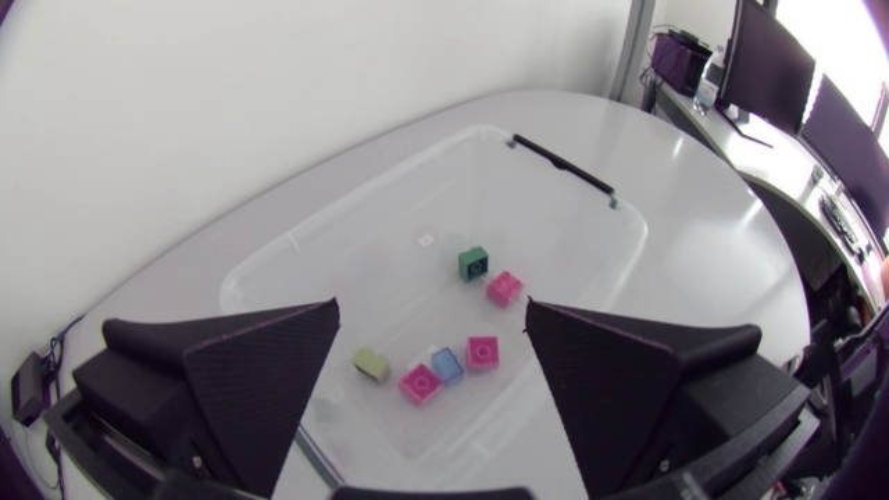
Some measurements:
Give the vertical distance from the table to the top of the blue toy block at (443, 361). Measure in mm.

30 mm

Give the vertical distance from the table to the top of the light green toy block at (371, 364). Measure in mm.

34 mm

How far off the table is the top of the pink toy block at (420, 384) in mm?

24 mm

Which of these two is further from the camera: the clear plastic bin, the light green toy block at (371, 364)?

the clear plastic bin

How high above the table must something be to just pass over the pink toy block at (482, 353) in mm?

27 mm

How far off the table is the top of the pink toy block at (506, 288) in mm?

22 mm

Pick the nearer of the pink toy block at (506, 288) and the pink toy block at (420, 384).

the pink toy block at (420, 384)

